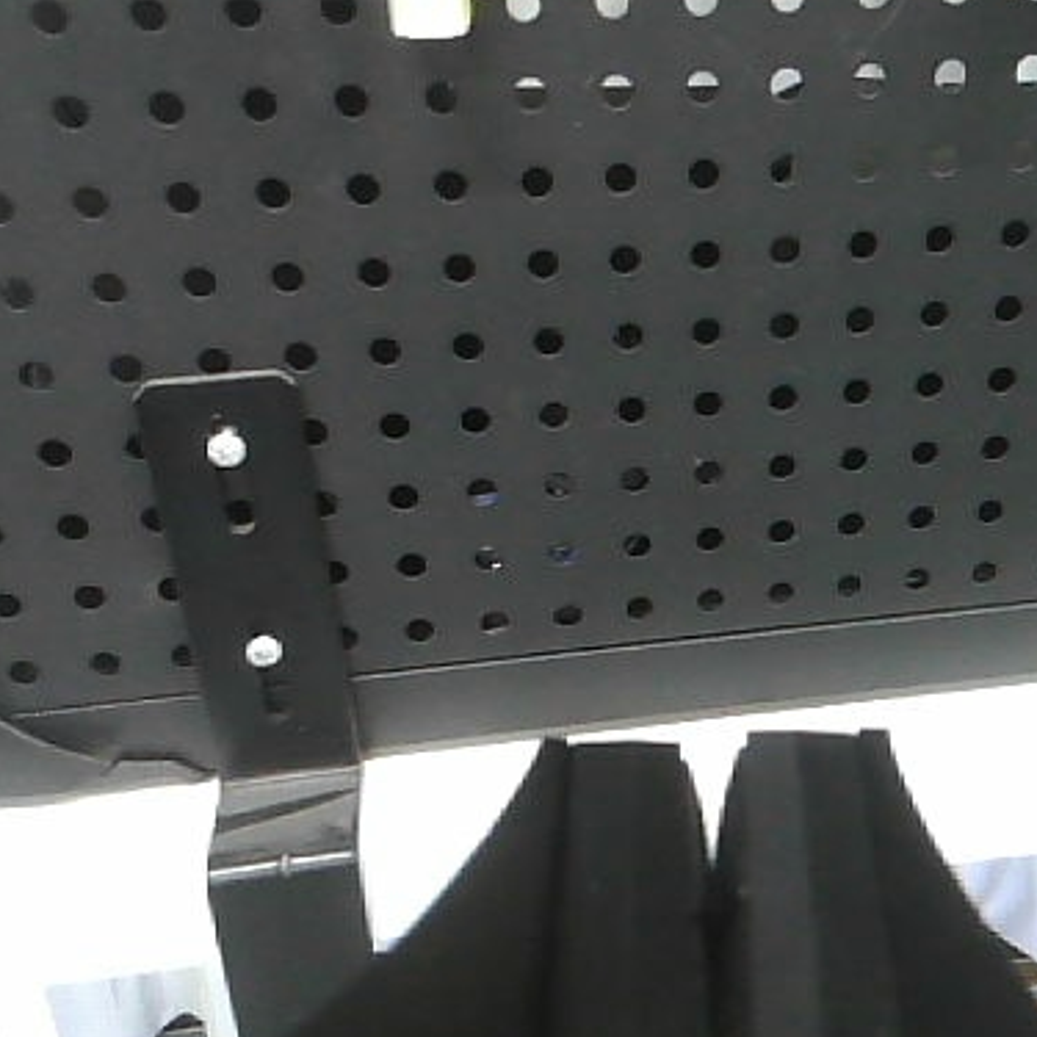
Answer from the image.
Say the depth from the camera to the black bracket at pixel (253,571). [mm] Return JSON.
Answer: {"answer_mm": 280}
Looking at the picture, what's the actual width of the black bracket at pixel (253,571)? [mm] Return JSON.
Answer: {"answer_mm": 31}
